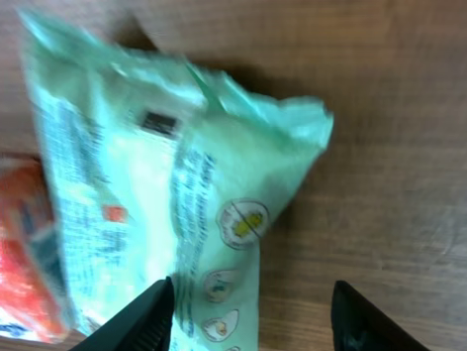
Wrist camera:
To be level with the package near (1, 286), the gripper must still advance 2 cm.
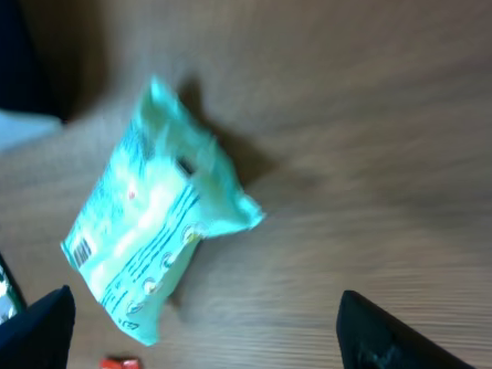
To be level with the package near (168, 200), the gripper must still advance 7 cm.
